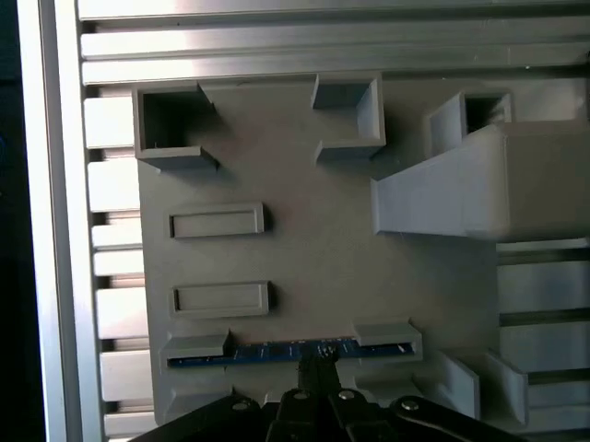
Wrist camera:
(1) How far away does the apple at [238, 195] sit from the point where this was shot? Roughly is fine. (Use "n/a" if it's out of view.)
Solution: n/a
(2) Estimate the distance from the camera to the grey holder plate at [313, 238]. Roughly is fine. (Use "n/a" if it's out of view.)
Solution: About 0.22 meters
